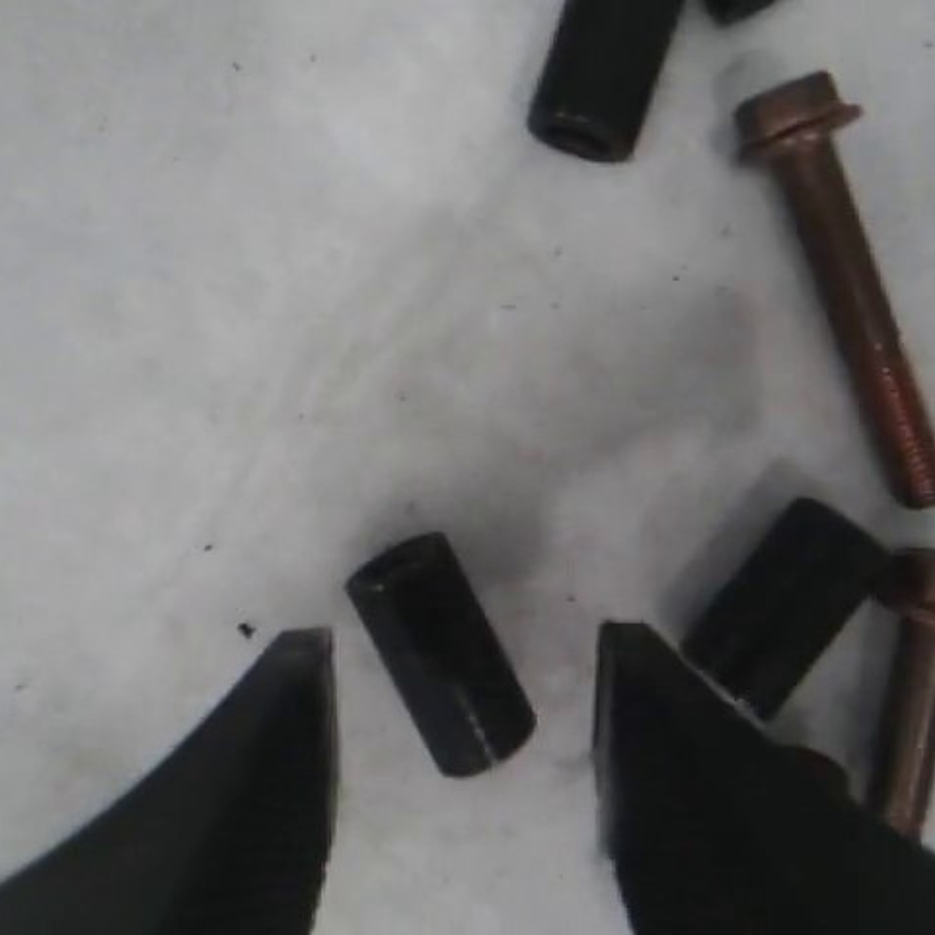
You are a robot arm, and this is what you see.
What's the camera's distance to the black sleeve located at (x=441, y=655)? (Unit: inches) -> About 5 in.
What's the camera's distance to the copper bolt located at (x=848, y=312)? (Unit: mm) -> That's 146 mm.
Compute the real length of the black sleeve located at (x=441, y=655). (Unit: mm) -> About 34 mm.
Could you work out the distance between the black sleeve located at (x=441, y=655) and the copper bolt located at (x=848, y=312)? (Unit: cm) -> About 8 cm apart.
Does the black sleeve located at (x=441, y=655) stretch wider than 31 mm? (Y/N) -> N
